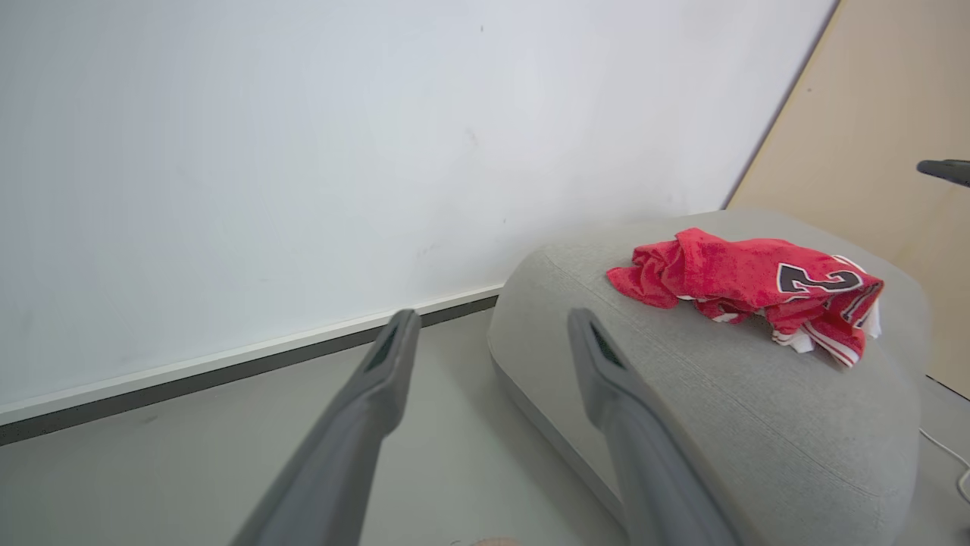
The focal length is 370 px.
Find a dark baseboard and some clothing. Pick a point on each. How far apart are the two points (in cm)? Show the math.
Dark baseboard: pixel (82, 414), depth: about 50.4 cm
Clothing: pixel (743, 277), depth: about 40.3 cm
Offset in the image plane: about 90.2 cm
Depth offset = 50.4 - 40.3 = 10.1 cm
Straight-line distance = sqrt(offset in the image plane^2 + depth offset^2) = sqrt(90.2^2 + 10.1^2) = 90.8 cm
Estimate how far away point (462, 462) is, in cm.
62.2
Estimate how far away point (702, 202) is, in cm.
147.3
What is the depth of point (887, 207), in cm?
113.8
